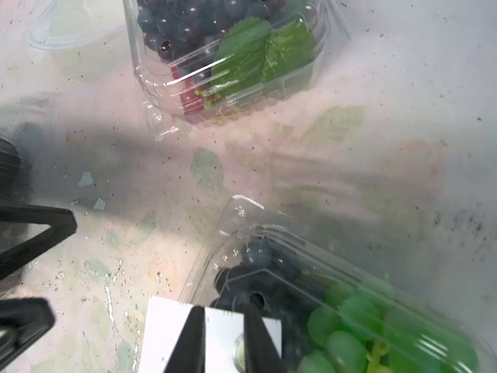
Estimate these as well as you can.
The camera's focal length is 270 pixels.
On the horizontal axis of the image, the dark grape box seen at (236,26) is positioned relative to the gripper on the right.
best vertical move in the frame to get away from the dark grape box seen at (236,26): down
